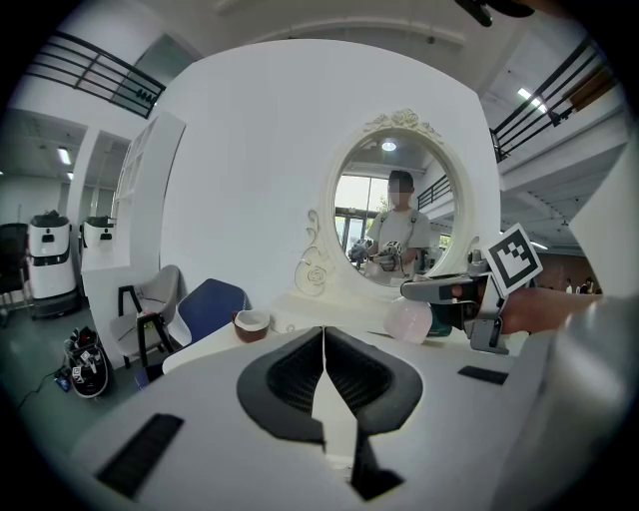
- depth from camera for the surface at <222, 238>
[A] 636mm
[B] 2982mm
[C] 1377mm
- A
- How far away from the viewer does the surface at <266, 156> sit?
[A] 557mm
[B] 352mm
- A
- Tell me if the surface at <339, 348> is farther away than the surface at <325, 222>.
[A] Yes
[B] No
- B
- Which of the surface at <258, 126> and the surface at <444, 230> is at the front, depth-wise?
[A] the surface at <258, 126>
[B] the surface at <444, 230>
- B
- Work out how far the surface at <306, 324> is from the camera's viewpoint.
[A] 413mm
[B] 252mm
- A
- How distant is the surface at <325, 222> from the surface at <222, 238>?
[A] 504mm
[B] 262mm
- A
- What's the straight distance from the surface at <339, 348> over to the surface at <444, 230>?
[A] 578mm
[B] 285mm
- A
